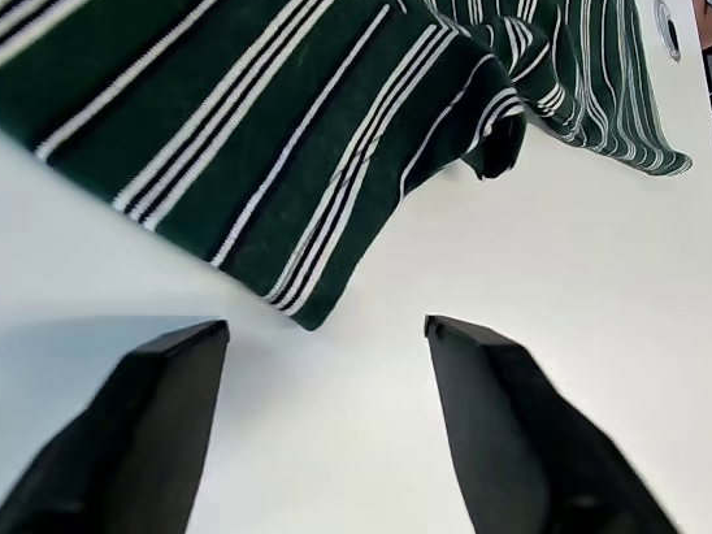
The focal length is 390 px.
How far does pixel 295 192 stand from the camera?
11.5cm

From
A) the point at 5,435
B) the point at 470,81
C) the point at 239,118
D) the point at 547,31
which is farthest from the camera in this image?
the point at 547,31

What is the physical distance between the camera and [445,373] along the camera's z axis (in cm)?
9.7

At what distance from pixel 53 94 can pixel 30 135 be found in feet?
0.035

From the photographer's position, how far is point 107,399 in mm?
62

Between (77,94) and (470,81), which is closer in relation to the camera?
(77,94)

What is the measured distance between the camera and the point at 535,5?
211 mm

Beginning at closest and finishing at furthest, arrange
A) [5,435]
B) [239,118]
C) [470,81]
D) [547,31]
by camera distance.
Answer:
[5,435] → [239,118] → [470,81] → [547,31]

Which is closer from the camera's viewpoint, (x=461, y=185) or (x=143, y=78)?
(x=143, y=78)

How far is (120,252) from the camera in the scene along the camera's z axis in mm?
91

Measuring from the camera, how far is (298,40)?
0.122 m

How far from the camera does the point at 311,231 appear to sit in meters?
0.116

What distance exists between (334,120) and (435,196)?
5.1 cm

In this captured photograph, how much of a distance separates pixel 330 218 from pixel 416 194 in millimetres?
42

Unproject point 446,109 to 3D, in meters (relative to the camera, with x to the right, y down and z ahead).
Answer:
(0.032, -0.056, 0.146)

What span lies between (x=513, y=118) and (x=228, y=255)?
123 millimetres

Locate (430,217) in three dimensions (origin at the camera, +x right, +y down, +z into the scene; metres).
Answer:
(0.028, -0.018, 0.151)

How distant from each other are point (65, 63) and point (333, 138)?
68 mm

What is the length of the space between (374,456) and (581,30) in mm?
272

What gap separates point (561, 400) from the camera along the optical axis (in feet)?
0.211

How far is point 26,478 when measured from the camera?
51mm

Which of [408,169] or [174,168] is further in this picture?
[408,169]

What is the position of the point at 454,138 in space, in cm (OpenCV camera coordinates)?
(3.5, -4.6, 14.6)
